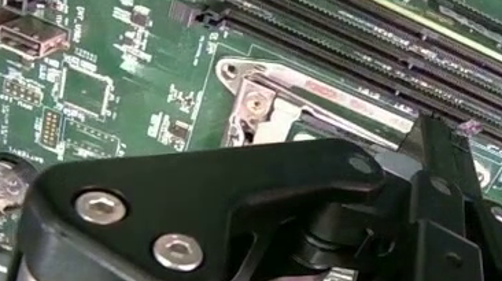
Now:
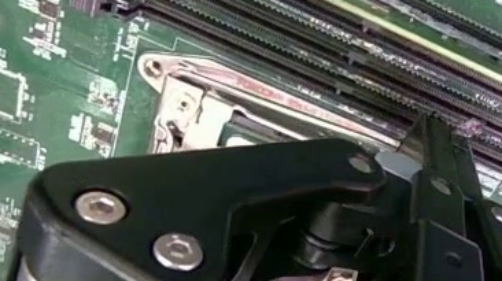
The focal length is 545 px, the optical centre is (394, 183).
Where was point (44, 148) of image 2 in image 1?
[124, 144]
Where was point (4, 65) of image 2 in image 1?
[94, 68]
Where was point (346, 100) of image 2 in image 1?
[403, 100]
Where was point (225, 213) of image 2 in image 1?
on the gripper
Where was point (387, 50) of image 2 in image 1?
[441, 55]
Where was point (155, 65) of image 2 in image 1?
[231, 68]
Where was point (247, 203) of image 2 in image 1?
on the gripper
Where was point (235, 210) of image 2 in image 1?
on the gripper
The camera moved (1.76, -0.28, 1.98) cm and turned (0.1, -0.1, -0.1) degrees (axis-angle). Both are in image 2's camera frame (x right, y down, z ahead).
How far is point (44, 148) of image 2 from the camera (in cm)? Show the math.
In image 1: (124, 144)
Lens distortion: small
Corrected for the turn = (124, 144) rotated by (-0.1, 0.1, 0.1) degrees = (125, 145)
Shift in x = 125 - 44 = 81 px
Pixels from centre = 125 - 394 = -269 px
Depth = (focal length * move right - pixels from centre * move ahead) / shift = (545 * 1.76 - (-269) * 1.98) / 81 = (959.2 - (-532.62)) / 81 = 1491.82 / 81 = 18.4 cm
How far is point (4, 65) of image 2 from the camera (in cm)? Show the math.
In image 1: (94, 68)
Lens distortion: too large to triangulate
Estimated depth ~ 16.5 cm
